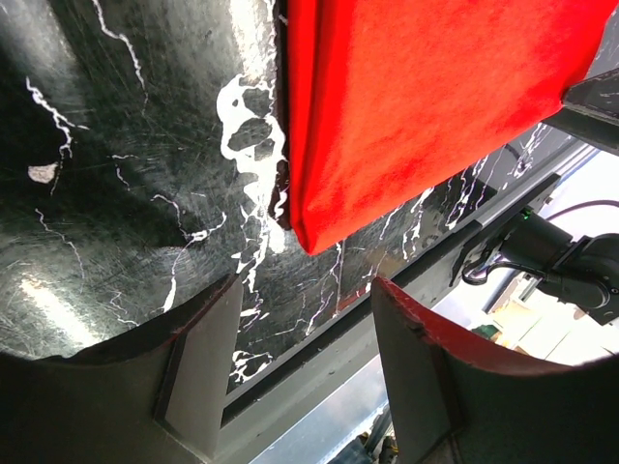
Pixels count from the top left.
Prompt: Depth-wise, which is further back, pixel column 539, row 177 or pixel column 100, row 267?
A: pixel column 539, row 177
B: pixel column 100, row 267
Response: A

Prompt: whats closer to the camera pixel column 78, row 117 or pixel column 274, row 89
A: pixel column 274, row 89
B: pixel column 78, row 117
Response: B

Prompt: What's the distance from my viewpoint to pixel column 441, row 27?
A: 5.2 cm
B: 14.4 cm
C: 8.7 cm
Response: B

